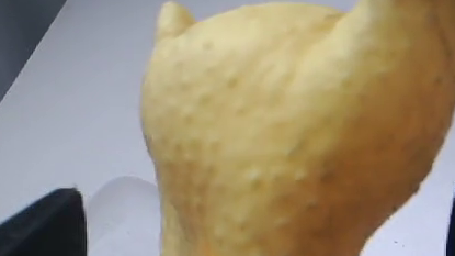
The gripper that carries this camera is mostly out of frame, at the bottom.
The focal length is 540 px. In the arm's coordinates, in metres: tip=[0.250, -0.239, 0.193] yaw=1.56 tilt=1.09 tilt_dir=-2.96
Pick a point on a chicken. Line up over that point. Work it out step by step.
Chicken: at (287, 195)
Spot straight below the gripper: (270, 247)
Error right in the picture ≈ 0.015 m
Error up in the picture ≈ -0.007 m, ignoring height (the point only appears above the landing spot because of the viewpoint)
Picture right, in the arm's axes = (cos(yaw), sin(yaw)) = (cos(1.56), sin(1.56)) = (0.011, 1.000)
Picture up, in the arm's axes = (-sin(yaw), cos(yaw)) = (-1.000, 0.011)
Move = error right × picture right + error up × picture up = 0.015 × (0.011, 1.000) + (-0.007) × (-1.000, 0.011) = (0.007, 0.015) m
New position = tip + move = (0.250, -0.239) + (0.007, 0.015) = (0.257, -0.224) m
Distance to move = √(0.007² + 0.015²) = 0.017 m
Lined up before moving (within 0.02 m)? 0.017 < 0.02, so yes
